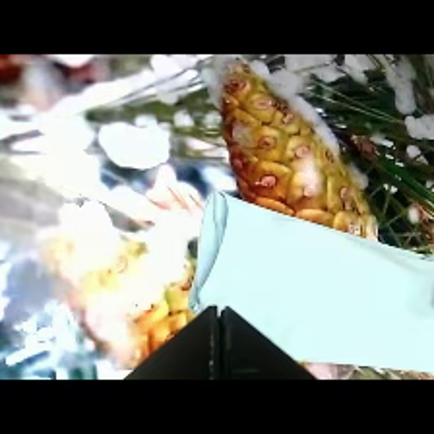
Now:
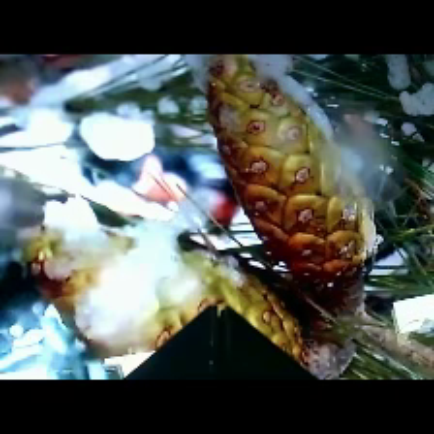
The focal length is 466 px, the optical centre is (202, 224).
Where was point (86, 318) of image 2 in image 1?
[97, 318]
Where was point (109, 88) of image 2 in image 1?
[128, 100]
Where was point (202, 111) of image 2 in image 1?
[216, 126]
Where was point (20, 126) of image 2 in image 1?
[43, 132]
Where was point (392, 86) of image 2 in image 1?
[398, 110]
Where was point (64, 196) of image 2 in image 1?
[82, 200]
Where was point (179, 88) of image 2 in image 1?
[194, 103]
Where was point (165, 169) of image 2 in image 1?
[178, 179]
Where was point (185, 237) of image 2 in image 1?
[194, 244]
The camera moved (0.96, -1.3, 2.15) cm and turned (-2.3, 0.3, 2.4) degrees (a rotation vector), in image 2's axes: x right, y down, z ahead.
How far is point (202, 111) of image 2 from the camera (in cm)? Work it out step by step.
In image 1: (216, 126)
Lens distortion: small
Without the rotation = (216, 126) rotated by (2.3, -0.3, -2.4) degrees = (209, 106)
Shift in x = 209 - 202 = 7 px, too small to triangulate
Estimated depth ~ 62.6 cm
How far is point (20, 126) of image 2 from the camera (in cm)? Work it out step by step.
In image 1: (43, 132)
Lens distortion: small
Without the rotation = (43, 132) rotated by (2.3, -0.3, -2.4) degrees = (35, 119)
Shift in x = 35 - 20 = 15 px
Pixels from centre = 35 - 202 = -167 px
Depth = (focal length * move right - pixels from centre * move ahead) / shift = (466 * 0.96 - (-167) * 2.15) / 15 = (447.36 - (-359.05)) / 15 = 806.41 / 15 = 53.8 cm
